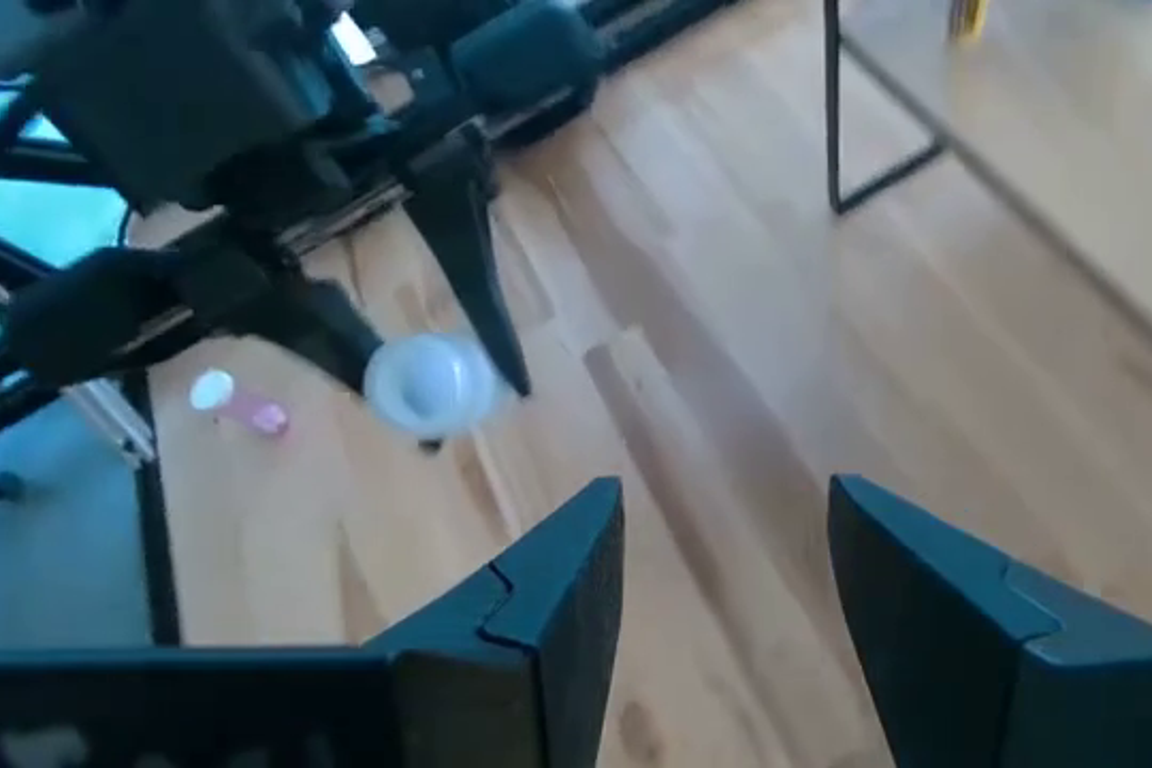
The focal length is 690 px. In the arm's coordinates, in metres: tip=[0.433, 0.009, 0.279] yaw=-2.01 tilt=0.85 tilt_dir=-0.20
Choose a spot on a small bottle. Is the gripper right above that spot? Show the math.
Small bottle: pixel (218, 397)
Spot straight below the gripper: (835, 657)
Offset right in the image ≈ -0.368 m
Offset up in the image ≈ 0.155 m
Image right, in the arm's axes = (cos(yaw), sin(yaw)) = (cos(-2.01), sin(-2.01)) = (-0.425, -0.905)
Image up, in the arm's axes = (-sin(yaw), cos(yaw)) = (0.905, -0.425)
Move = offset right × image right + offset up × image up = -0.368 × (-0.425, -0.905) + 0.155 × (0.905, -0.425) = (0.297, 0.267) m
Target = tip + move = (0.433, 0.009) + (0.297, 0.267) = (0.730, 0.276) m
Length of the move = √(0.297² + 0.267²) = 0.399 m
Lined up (within 0.02 m)? 0.399 ≥ 0.02, so no
